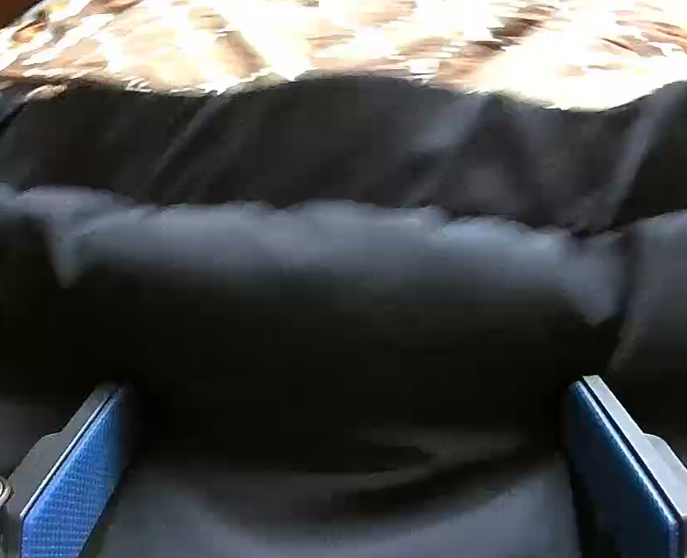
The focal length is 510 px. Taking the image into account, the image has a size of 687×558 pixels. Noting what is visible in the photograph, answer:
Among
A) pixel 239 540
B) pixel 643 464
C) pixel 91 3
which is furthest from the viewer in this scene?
pixel 91 3

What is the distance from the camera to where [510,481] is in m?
0.102

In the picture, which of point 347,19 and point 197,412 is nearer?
point 197,412

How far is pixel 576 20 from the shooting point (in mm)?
359

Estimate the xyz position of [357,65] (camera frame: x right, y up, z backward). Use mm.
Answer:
(11, 178, -395)

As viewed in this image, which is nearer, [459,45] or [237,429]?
[237,429]

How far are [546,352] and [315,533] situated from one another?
63 millimetres

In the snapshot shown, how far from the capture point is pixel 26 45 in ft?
2.030

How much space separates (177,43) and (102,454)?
1.383ft

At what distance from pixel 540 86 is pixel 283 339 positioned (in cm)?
30.0

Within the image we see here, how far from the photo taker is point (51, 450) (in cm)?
8.0

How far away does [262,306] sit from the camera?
0.101m

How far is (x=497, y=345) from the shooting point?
103 mm

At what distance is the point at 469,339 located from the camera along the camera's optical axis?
10.3cm

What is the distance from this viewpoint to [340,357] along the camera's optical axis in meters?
0.104

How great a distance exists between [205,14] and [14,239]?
42.5 centimetres

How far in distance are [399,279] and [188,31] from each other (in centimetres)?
43.0

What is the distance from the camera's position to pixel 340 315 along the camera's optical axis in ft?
0.333

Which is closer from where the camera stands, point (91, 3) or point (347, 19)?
point (347, 19)

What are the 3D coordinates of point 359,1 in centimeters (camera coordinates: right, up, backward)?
(1.5, 27.2, -44.3)

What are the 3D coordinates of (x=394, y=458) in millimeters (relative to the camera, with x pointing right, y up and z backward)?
(11, -40, -108)

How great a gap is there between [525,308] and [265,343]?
0.180 feet

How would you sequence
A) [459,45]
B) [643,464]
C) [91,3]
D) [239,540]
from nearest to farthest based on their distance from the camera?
[643,464] < [239,540] < [459,45] < [91,3]
